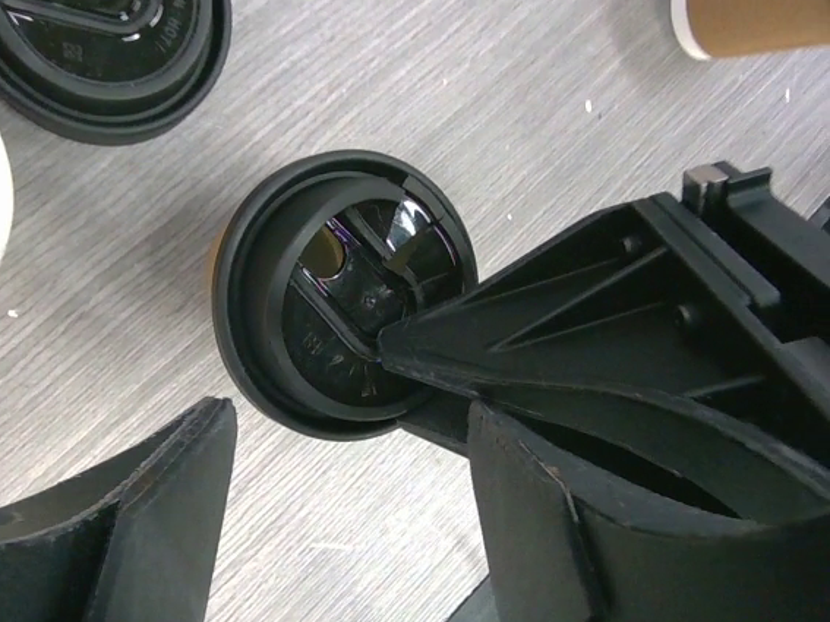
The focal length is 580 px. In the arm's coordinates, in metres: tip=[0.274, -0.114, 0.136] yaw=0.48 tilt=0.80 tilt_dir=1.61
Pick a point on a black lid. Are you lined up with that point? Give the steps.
Black lid: pixel (106, 66)
Where the gripper would land, going straight down: (325, 395)
Error right in the image ≈ -0.051 m
Error up in the image ≈ 0.100 m
Image right, in the arm's axes = (cos(yaw), sin(yaw)) = (cos(0.48), sin(0.48)) = (0.887, 0.462)
Image up, in the arm's axes = (-sin(yaw), cos(yaw)) = (-0.462, 0.887)
Move = error right · image right + error up · image up = -0.051 · (0.887, 0.462) + 0.100 · (-0.462, 0.887) = (-0.091, 0.065) m
New position = tip + move = (0.274, -0.114) + (-0.091, 0.065) = (0.183, -0.049) m
Distance to move = √((-0.091)² + 0.065²) = 0.112 m
Lined up (within 0.02 m)? 0.112 ≥ 0.02, so no
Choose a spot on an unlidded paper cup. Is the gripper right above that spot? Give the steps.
Unlidded paper cup: pixel (720, 22)
Where the gripper would land, going straight down: (325, 395)
Error right in the image ≈ 0.263 m
Error up in the image ≈ 0.164 m
Image right, in the arm's axes = (cos(yaw), sin(yaw)) = (cos(0.48), sin(0.48)) = (0.887, 0.462)
Image up, in the arm's axes = (-sin(yaw), cos(yaw)) = (-0.462, 0.887)
Move = error right · image right + error up · image up = 0.263 · (0.887, 0.462) + 0.164 · (-0.462, 0.887) = (0.158, 0.267) m
New position = tip + move = (0.274, -0.114) + (0.158, 0.267) = (0.432, 0.153) m
Distance to move = √(0.158² + 0.267²) = 0.310 m
Lined up (within 0.02 m)? 0.310 ≥ 0.02, so no
